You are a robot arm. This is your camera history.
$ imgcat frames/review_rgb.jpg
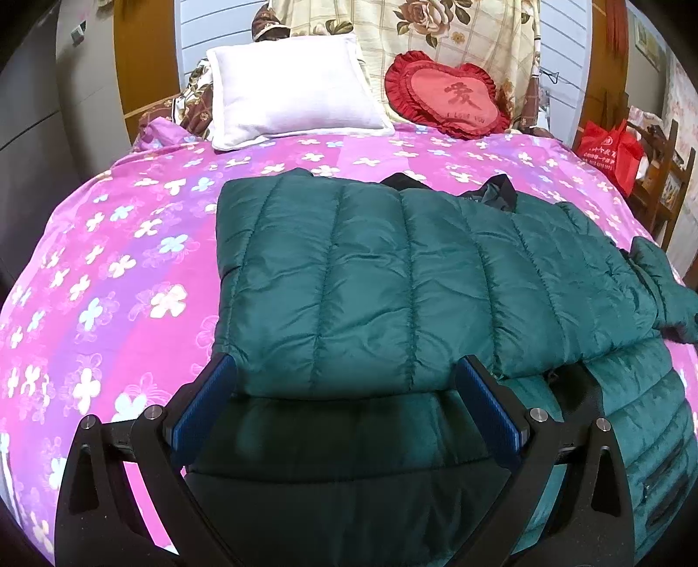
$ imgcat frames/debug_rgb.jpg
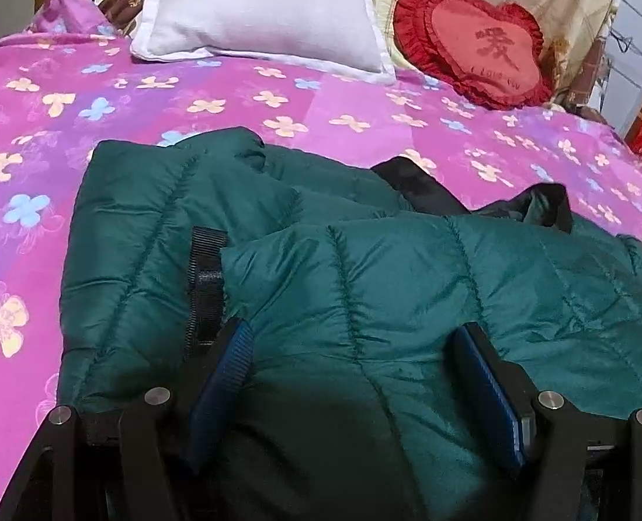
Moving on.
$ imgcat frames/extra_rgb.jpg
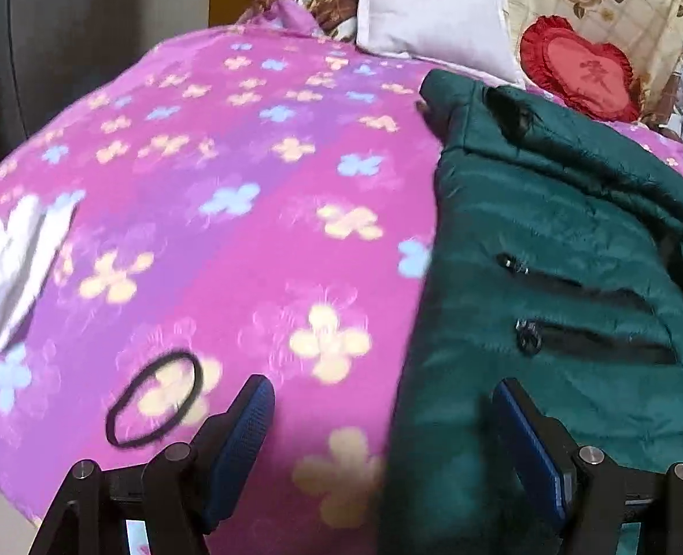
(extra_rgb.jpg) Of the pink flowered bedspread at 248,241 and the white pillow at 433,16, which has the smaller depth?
the pink flowered bedspread

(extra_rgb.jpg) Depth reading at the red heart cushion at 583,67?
~76.2 centimetres

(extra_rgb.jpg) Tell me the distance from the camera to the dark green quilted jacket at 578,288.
~17.2 centimetres

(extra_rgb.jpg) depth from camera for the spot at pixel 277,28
~70.2 centimetres

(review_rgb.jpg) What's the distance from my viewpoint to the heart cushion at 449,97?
~65.8 centimetres

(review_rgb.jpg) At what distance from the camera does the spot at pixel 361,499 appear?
~8.7 centimetres

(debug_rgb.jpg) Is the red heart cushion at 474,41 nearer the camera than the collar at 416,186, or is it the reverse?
the collar

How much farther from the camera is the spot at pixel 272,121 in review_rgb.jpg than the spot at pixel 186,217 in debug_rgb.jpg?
34.1 centimetres

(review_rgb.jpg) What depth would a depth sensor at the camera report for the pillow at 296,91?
~47.8 centimetres

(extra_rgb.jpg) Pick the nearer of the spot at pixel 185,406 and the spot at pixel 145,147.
the spot at pixel 185,406

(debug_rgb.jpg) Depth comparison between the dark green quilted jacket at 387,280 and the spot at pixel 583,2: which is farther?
the spot at pixel 583,2

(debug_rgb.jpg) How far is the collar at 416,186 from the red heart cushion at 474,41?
~68.3 centimetres

